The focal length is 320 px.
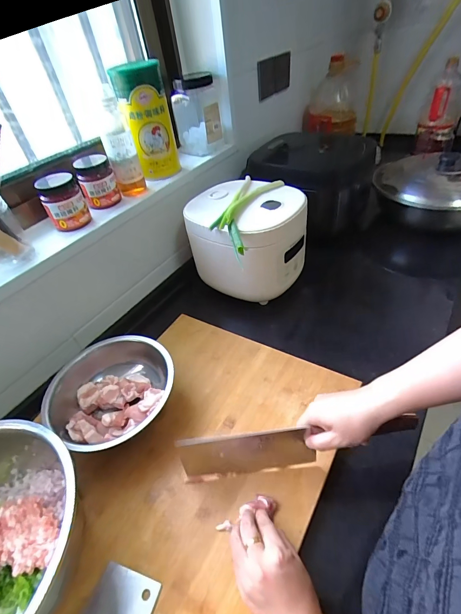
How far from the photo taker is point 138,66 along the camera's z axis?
620 millimetres

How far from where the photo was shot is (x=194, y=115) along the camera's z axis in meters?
0.769

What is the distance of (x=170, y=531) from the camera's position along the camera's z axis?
15.58 inches

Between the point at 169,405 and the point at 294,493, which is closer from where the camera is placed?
the point at 294,493

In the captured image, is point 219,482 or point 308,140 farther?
point 308,140

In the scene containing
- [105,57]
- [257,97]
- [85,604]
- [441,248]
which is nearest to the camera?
[85,604]

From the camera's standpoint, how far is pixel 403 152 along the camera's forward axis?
120.5cm

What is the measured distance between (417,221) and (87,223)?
2.512 feet

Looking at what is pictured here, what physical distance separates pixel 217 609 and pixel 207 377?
0.303m

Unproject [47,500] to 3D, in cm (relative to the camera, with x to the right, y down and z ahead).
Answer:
(-23.7, 25.1, 40.1)

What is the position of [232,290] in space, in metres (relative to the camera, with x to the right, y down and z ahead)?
(0.004, -0.035, 0.681)

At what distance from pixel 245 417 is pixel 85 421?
251 mm

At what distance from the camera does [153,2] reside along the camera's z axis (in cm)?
68.1

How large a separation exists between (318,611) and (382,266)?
2.454 ft

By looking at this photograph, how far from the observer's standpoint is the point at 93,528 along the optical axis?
0.406 m

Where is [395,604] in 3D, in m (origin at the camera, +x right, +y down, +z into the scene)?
(0.126, 0.227, 0.239)

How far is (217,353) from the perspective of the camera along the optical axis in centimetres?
59.8

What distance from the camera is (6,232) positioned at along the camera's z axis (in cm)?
51.1

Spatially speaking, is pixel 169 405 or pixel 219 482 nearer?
pixel 219 482

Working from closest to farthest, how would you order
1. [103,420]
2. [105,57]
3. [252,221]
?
[103,420] → [252,221] → [105,57]

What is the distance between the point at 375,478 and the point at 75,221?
69.4 cm

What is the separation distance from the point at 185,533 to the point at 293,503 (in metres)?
0.141

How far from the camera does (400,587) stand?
237 millimetres
